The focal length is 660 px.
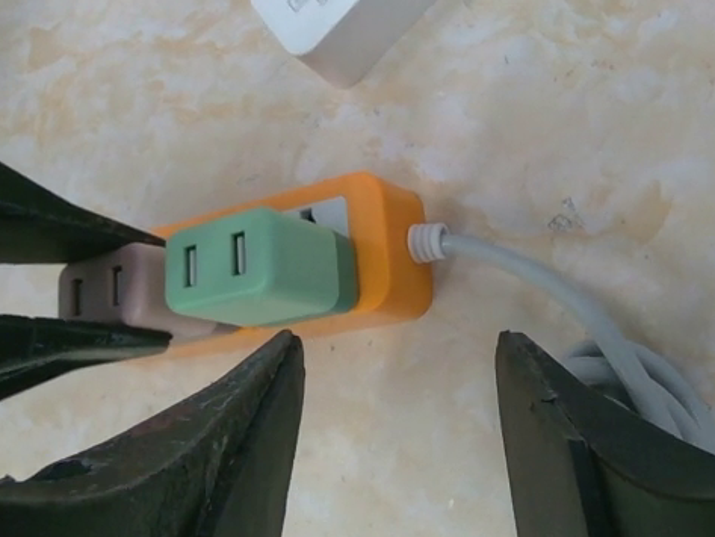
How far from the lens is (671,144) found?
198mm

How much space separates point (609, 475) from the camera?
0.229 feet

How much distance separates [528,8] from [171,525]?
220 mm

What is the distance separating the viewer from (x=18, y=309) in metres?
0.36

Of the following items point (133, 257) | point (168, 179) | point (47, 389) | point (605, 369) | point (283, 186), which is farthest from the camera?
point (47, 389)

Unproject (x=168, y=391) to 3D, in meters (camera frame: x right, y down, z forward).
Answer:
(-0.082, 0.053, 0.296)

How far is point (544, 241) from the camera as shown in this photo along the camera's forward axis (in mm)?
216

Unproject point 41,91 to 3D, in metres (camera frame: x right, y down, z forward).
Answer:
(-0.178, -0.101, 0.385)

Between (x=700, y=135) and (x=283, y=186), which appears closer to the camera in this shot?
(x=700, y=135)

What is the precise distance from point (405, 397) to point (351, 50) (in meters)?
0.13

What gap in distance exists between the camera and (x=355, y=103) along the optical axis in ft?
0.87

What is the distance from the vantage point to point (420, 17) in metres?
0.26

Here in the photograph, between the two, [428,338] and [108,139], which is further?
[108,139]

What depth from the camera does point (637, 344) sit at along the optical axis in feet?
0.60

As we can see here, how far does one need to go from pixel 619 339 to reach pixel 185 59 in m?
0.25

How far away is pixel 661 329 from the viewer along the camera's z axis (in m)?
0.19

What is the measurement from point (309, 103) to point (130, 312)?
12.2cm

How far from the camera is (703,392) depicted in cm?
18.3

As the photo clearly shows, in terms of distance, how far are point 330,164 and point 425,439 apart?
11.5 centimetres

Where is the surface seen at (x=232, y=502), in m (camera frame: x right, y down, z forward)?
(-0.016, 0.031, 0.088)

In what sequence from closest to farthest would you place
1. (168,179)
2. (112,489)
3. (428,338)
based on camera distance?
(112,489) → (428,338) → (168,179)

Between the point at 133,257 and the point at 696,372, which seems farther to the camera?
the point at 133,257

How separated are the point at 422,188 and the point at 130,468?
0.18 meters
